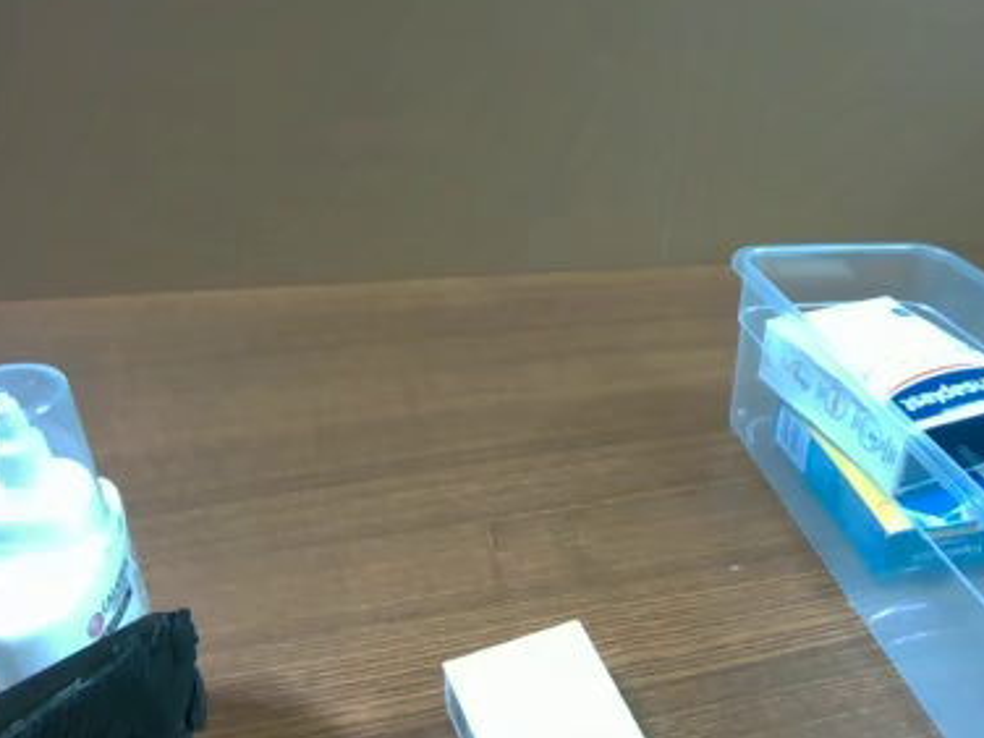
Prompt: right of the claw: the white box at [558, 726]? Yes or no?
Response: no

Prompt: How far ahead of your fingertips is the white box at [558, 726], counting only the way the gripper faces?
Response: ~11.8 cm

